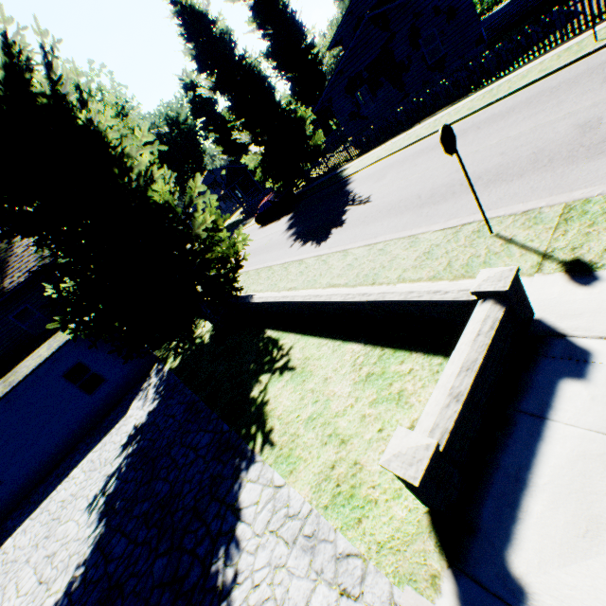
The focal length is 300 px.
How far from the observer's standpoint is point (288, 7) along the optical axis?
128 ft

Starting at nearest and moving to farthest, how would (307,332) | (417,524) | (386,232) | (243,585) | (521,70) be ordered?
(417,524) < (243,585) < (307,332) < (386,232) < (521,70)

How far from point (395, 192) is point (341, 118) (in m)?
16.5

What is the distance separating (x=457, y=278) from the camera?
5715 millimetres

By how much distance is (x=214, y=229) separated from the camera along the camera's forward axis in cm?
1258

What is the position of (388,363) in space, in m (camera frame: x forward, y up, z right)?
(5.38, -1.07, 1.52)

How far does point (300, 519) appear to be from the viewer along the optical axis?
4.23m

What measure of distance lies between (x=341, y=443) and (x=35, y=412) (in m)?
14.4

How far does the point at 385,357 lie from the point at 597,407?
9.44 ft

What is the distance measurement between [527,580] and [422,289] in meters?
3.47

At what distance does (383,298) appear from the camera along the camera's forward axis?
5.49m

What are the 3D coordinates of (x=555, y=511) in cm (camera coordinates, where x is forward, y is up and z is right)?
(268, -185, 223)

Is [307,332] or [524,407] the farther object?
[307,332]

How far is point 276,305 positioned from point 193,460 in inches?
176

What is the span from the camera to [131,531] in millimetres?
6383

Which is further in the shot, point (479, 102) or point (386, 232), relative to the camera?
point (479, 102)

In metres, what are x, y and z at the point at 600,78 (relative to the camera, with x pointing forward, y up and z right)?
(8.27, 6.13, 8.12)

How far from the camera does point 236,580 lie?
4.15 meters

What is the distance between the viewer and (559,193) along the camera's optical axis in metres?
5.90

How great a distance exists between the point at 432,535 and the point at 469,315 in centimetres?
283

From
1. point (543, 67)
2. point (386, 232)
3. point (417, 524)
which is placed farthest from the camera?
point (543, 67)

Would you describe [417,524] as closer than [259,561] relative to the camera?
Yes

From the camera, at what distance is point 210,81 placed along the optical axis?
23719 mm
